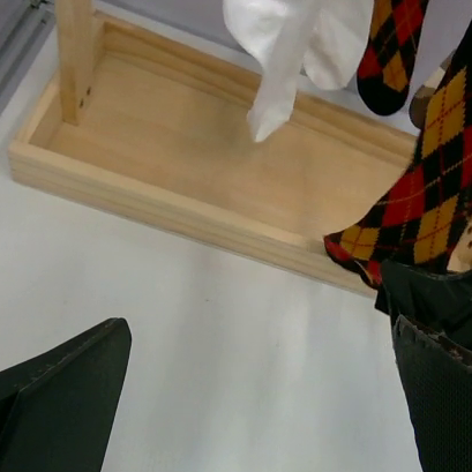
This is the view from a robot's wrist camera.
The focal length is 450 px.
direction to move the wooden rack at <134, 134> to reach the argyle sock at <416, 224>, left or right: right
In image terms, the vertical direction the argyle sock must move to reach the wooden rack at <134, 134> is up.
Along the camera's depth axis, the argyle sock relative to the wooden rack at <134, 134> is closer.
